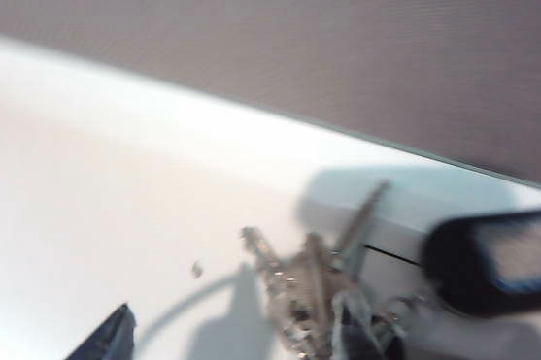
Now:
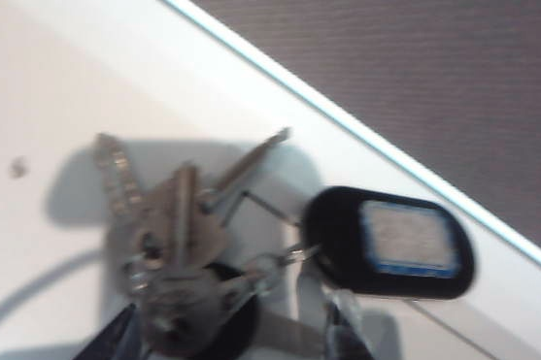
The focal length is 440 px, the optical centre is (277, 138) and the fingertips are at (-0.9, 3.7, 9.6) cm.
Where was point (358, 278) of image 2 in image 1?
[488, 303]
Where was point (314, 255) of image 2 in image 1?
[440, 291]
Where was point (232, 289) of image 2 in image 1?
[376, 332]
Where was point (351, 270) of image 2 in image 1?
[478, 297]
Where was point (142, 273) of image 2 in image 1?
[298, 334]
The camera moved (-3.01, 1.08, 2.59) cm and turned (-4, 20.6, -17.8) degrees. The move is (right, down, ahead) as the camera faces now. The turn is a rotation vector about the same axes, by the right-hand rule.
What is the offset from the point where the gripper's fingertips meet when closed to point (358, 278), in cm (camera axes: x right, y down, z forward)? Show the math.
Match in image 1: (488, 303)
Lens distortion: small
Corrected for the turn = (488, 303) rotated by (4, -20.6, 17.8) degrees = (267, 285)
Shift in x = 267 − 358 = -91 px
Pixels from centre = 267 − 277 = -10 px
Depth = (focal length × move right − pixels from centre × move ahead) / shift = (440 × (-3.01) − (-10) × 2.59) / (-91) = (-1324.4 − (-25.9)) / (-91) = -1298.5 / (-91) = 14.3 cm
Right of the camera = (x − centre x) × depth / focal length = (358 − 277) × 14.3 / 440 = 2.6 cm
Down from the camera = (y − centre y) × depth / focal length = (278 − 138) × 14.3 / 440 = 4.5 cm
Offset = (right, down, depth) − fingertips = (2.6, 4.5, 14.3) − (-0.9, 3.7, 9.6) = (3.5, 0.8, 4.7) cm
Between the fingers? no
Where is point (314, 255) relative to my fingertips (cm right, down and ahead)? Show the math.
Match in image 1: (440, 291)
Lens distortion: small
Corrected for the turn = (440, 291) rotated by (4, -20.6, 17.8) degrees = (230, 267)
Shift in x = 230 − 314 = -84 px
Pixels from centre = 230 − 277 = -47 px
Depth = (focal length × move right − pixels from centre × move ahead) / shift = (440 × (-3.01) − (-47) × 2.59) / (-84) = (-1324.4 − (-121.73)) / (-84) = -1202.67 / (-84) = 14.3 cm
Right of the camera = (x − centre x) × depth / focal length = (314 − 277) × 14.3 / 440 = 1.2 cm
Down from the camera = (y − centre y) × depth / focal length = (255 − 138) × 14.3 / 440 = 3.8 cm
Offset = (right, down, depth) − fingertips = (1.2, 3.8, 14.3) − (-0.9, 3.7, 9.6) = (2.1, 0.1, 4.7) cm
Between the fingers? no
